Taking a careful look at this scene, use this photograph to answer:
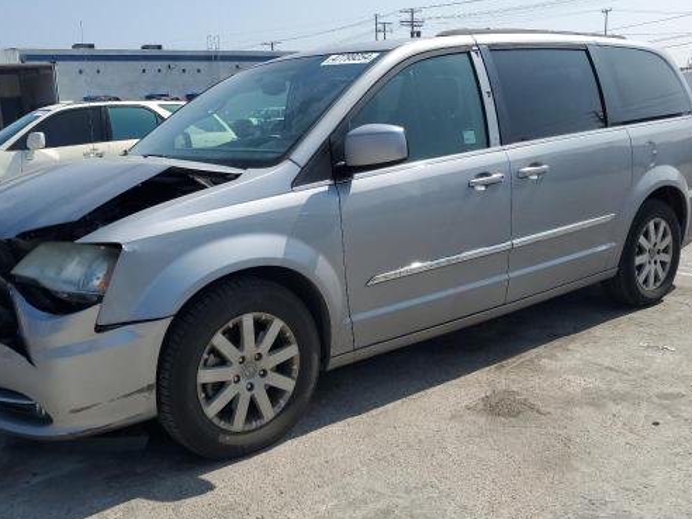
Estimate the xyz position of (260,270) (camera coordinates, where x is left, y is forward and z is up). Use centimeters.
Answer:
(39, 328, -5)

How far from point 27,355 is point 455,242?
7.26ft

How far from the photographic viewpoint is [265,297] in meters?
3.22

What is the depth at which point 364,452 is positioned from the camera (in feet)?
11.1

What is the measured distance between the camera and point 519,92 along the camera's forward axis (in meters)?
4.41

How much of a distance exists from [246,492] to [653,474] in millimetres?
1729

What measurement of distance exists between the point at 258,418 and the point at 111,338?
2.69ft

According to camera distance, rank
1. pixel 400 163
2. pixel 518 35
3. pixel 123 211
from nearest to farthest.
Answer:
pixel 123 211, pixel 400 163, pixel 518 35

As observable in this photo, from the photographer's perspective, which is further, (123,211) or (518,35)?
(518,35)

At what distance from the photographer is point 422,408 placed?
3822 millimetres

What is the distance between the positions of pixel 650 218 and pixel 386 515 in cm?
335

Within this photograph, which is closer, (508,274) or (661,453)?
(661,453)

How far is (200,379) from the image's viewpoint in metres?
3.09

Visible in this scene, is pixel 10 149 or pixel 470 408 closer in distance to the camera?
pixel 470 408

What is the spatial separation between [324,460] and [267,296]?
796 millimetres

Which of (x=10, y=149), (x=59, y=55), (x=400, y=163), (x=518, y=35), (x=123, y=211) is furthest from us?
(x=59, y=55)

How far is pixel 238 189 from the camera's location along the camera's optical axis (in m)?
3.25

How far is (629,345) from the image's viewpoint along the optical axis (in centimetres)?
470

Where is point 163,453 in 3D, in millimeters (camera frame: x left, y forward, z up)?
(863, 3391, -919)

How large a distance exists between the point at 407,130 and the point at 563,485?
6.23 feet

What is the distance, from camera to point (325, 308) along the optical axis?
3.49 metres

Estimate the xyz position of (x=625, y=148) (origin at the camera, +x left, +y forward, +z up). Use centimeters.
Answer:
(-185, 493, 74)

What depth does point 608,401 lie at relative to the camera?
3878 millimetres
